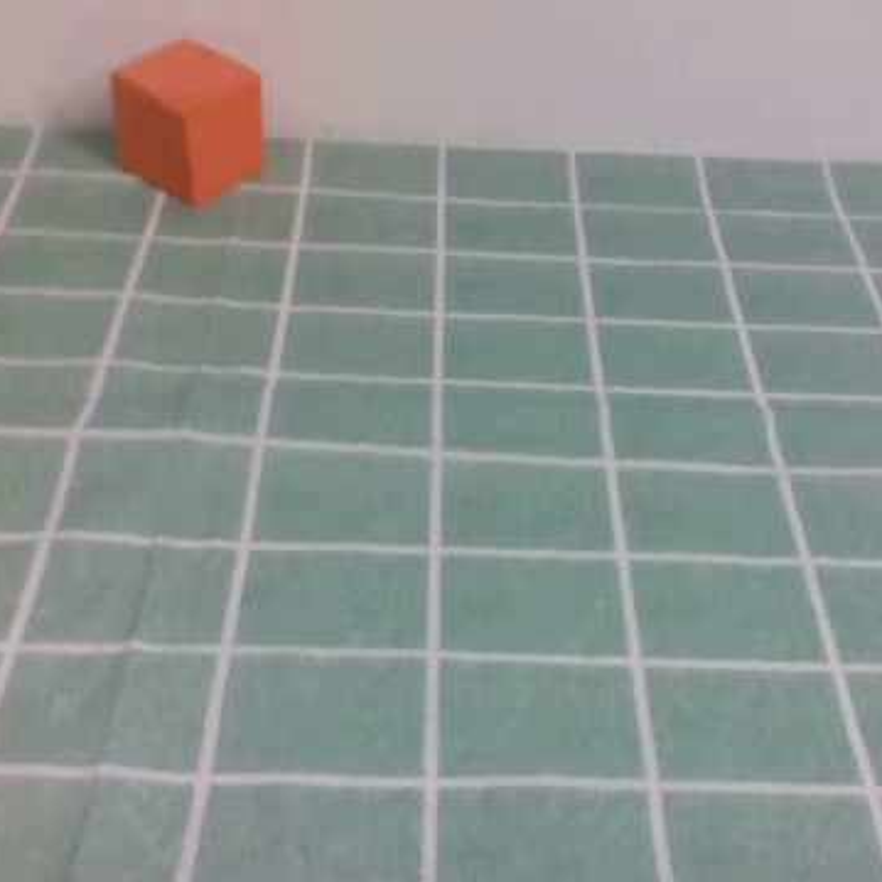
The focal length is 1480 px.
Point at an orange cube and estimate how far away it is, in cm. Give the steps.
Location: (187, 104)
Endpoints: (119, 130), (261, 115)
Size in the image = √((261 - 119)² + (130 - 115)²) = 143 px
True size ≈ 4.8 cm
Depth = focal length · true size / size in the image = 1480 · 4.8 / 143 = 49.7 cm
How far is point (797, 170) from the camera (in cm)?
57.3
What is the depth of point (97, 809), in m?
0.307
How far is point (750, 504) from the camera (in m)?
0.413
